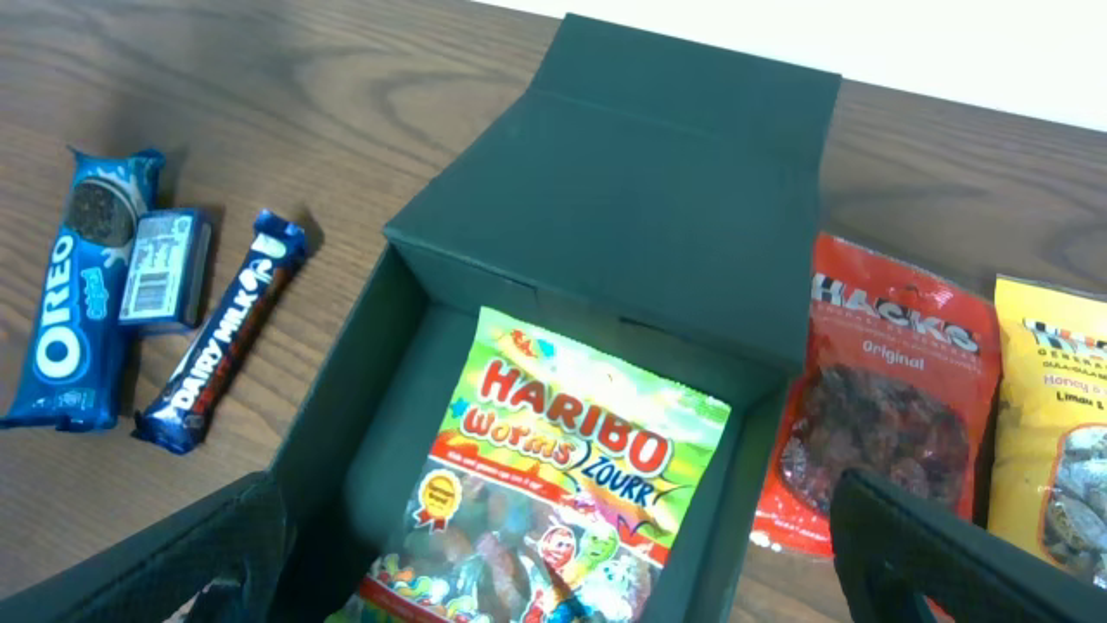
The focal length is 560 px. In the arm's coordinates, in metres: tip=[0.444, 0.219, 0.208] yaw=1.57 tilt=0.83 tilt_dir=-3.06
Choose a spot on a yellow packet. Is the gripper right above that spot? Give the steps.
Yellow packet: pixel (1047, 511)
Spot straight below the gripper: (585, 533)
Gap right in the picture ≈ 0.210 m
Gap up in the picture ≈ 0.009 m
Picture right, in the arm's axes = (cos(yaw), sin(yaw)) = (cos(1.57), sin(1.57)) = (0.001, 1.000)
Picture up, in the arm's axes = (-sin(yaw), cos(yaw)) = (-1.000, 0.001)
Move = gap right * picture right + gap up * picture up = 0.210 * (0.001, 1.000) + 0.009 * (-1.000, 0.001) = (-0.009, 0.210) m
Goal = tip + move = (0.444, 0.219) + (-0.009, 0.210) = (0.435, 0.429) m
Length of the move = sqrt((-0.009)^2 + 0.210^2) = 0.210 m
Lined up (within 0.02 m)? 0.210 >= 0.02, so no
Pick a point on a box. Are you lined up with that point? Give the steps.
Box: pixel (616, 218)
Spot straight below the gripper: (585, 533)
Gap right in the picture ≈ 0.021 m
Gap up in the picture ≈ 0.154 m
Picture right, in the arm's axes = (cos(yaw), sin(yaw)) = (cos(1.57), sin(1.57)) = (0.001, 1.000)
Picture up, in the arm's axes = (-sin(yaw), cos(yaw)) = (-1.000, 0.001)
Move = gap right * picture right + gap up * picture up = 0.021 * (0.001, 1.000) + 0.154 * (-1.000, 0.001) = (-0.154, 0.021) m
Goal = tip + move = (0.444, 0.219) + (-0.154, 0.021) = (0.290, 0.240) m
Length of the move = sqrt((-0.154)^2 + 0.021^2) = 0.155 m
Lined up (within 0.02 m)? 0.155 >= 0.02, so no
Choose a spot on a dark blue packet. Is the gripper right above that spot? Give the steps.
Dark blue packet: pixel (66, 395)
Spot straight below the gripper: (585, 533)
Gap right in the picture ≈ -0.288 m
Gap up in the picture ≈ 0.070 m
Picture right, in the arm's axes = (cos(yaw), sin(yaw)) = (cos(1.57), sin(1.57)) = (0.001, 1.000)
Picture up, in the arm's axes = (-sin(yaw), cos(yaw)) = (-1.000, 0.001)
Move = gap right * picture right + gap up * picture up = -0.288 * (0.001, 1.000) + 0.070 * (-1.000, 0.001) = (-0.070, -0.288) m
Goal = tip + move = (0.444, 0.219) + (-0.070, -0.288) = (0.374, -0.069) m
Length of the move = sqrt((-0.070)^2 + (-0.288)^2) = 0.296 m
Lined up (within 0.02 m)? 0.296 >= 0.02, so no
